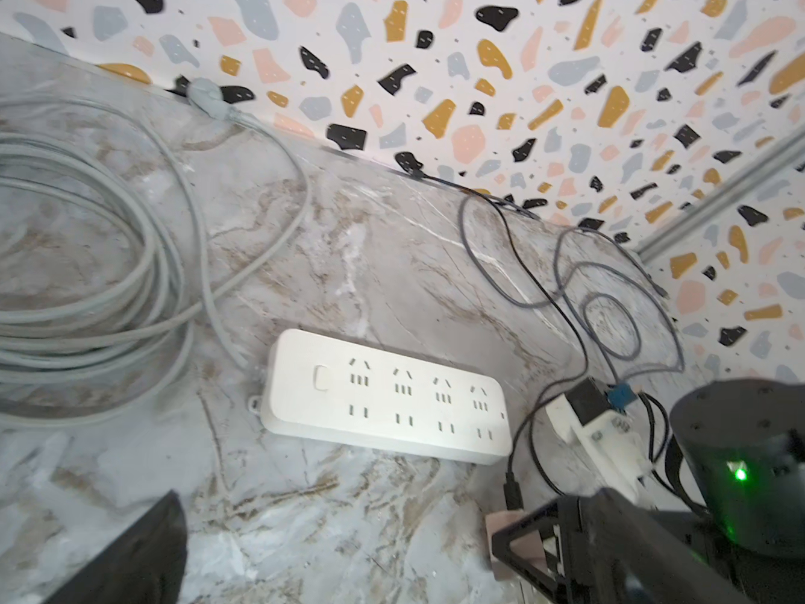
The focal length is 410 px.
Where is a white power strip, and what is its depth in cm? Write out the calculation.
Pixel: (346, 393)
Opposite edges: (380, 448), (400, 355)
Size in pixels = sqrt((400 - 380)^2 + (448 - 355)^2) = 95 px
Physical size: about 7.7 cm
Distance = focal length * physical size / size in pixels = 410 * 7.7 / 95 = 33.2 cm
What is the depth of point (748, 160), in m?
0.679
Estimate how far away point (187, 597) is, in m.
0.242
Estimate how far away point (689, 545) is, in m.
0.219
